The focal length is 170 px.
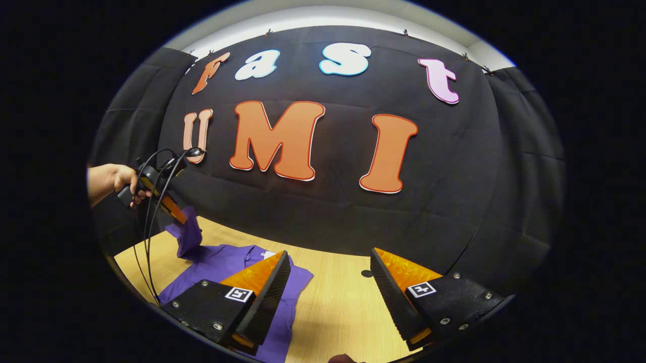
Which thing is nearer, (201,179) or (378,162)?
(378,162)

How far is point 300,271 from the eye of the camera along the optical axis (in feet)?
1.75

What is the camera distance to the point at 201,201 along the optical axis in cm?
70.0

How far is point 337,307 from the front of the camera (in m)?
0.37

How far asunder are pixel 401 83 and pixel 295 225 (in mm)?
762

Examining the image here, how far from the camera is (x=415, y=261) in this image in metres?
0.66

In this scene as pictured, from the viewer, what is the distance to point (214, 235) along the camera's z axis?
64.9 cm

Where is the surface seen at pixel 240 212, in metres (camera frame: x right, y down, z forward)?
(-0.393, 0.140, 0.680)

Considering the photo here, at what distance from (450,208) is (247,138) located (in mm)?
888

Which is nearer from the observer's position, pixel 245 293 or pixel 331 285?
pixel 245 293

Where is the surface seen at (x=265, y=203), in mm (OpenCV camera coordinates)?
(-248, 86, 639)

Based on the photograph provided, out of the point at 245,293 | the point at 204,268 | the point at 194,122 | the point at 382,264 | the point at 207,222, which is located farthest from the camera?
the point at 207,222

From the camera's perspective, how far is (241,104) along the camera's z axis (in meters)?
0.50

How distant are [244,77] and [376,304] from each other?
1.12 meters

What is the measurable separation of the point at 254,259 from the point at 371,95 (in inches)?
32.31

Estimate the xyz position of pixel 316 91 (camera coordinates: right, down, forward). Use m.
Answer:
(-0.028, -0.367, 0.466)

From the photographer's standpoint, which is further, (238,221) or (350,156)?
(238,221)

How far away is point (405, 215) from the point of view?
0.58 meters

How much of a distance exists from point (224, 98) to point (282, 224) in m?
0.69

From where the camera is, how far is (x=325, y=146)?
0.52 m

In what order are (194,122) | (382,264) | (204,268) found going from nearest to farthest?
(382,264) → (204,268) → (194,122)

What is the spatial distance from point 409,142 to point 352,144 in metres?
0.20

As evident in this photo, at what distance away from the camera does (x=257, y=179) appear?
0.59 meters
